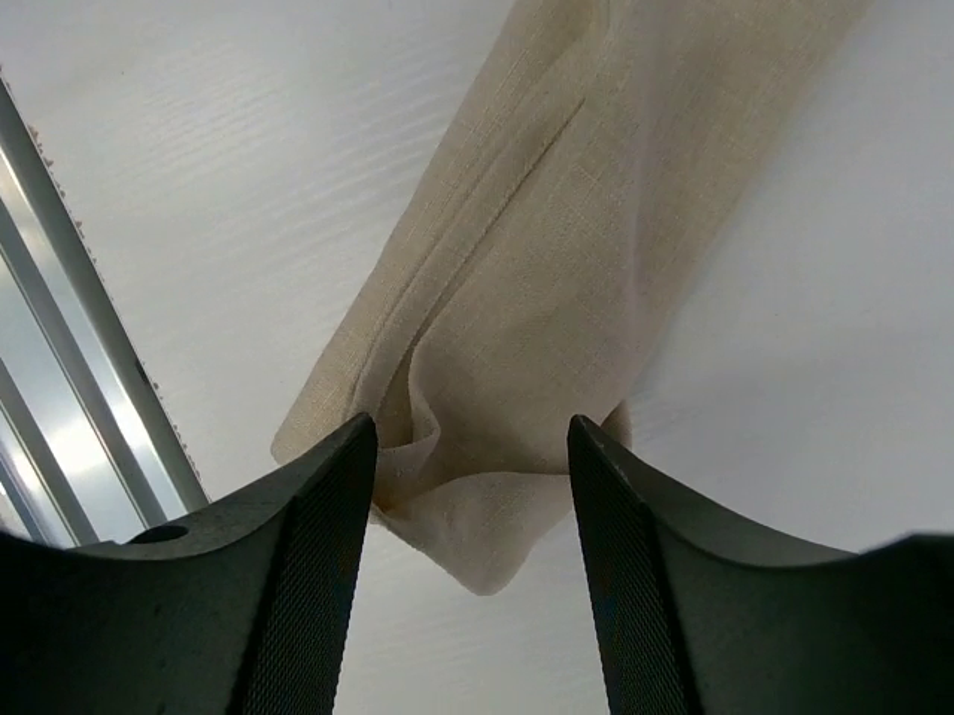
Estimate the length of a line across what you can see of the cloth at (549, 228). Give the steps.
Real span ≈ 8.4 cm
Edge pixels: (430, 162), (680, 301)
Span in the image = √((680 - 430)² + (301 - 162)²) = 286 px
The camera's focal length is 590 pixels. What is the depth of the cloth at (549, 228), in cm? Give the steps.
Distance = focal length · real span / span in the image = 590 · 8.4 / 286 = 17.3 cm
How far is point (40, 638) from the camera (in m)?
0.040
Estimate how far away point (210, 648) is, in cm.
6.0
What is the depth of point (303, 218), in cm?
19.1
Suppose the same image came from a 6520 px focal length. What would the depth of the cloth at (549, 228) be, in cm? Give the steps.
Distance = focal length · real span / span in the image = 6520 · 8.4 / 286 = 191.5 cm
